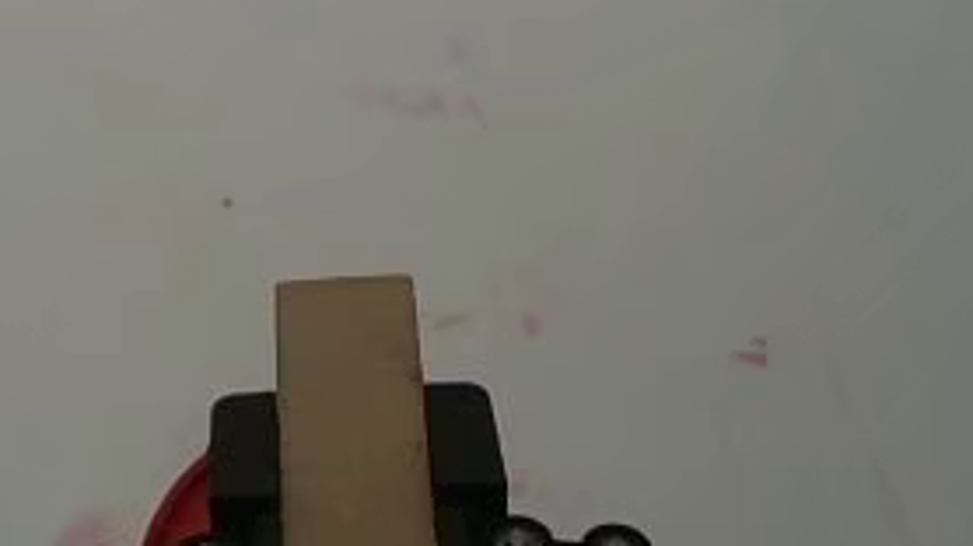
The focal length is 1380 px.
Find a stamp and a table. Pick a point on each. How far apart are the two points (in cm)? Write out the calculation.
Stamp: pixel (351, 477), depth ≈ 15.3 cm
Table: pixel (670, 43), depth ≈ 30.9 cm
Difference across the image ≈ 9.1 cm
Depth difference = 30.9 − 15.3 = 15.6 cm
Total distance = √(difference across the image² + depth difference²) = √(9.1² + 15.6²) = 18.1 cm
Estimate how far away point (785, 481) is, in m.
0.250
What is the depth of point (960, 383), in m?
0.267
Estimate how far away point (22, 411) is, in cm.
23.9
